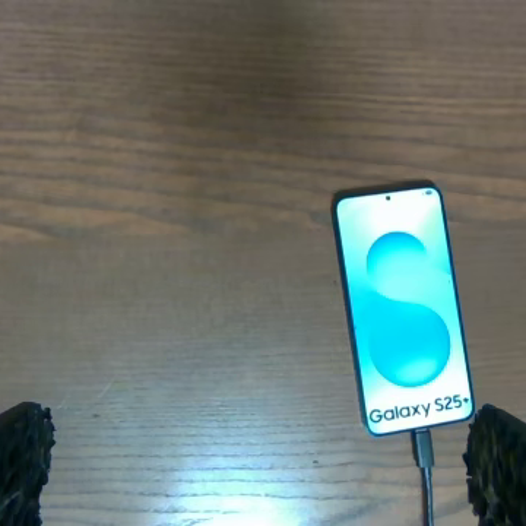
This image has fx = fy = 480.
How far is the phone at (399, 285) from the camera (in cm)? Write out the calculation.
Physical span ≈ 16.1 cm
Edges: (384, 186), (421, 427)
Span in the image = √((421 − 384)² + (427 − 186)²) = 244 px
Depth = focal length × physical span ÷ span in the image = 480 × 16.1 ÷ 244 = 31.7 cm
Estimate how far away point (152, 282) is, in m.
0.303
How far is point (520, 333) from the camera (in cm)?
32.8
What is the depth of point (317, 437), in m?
0.309
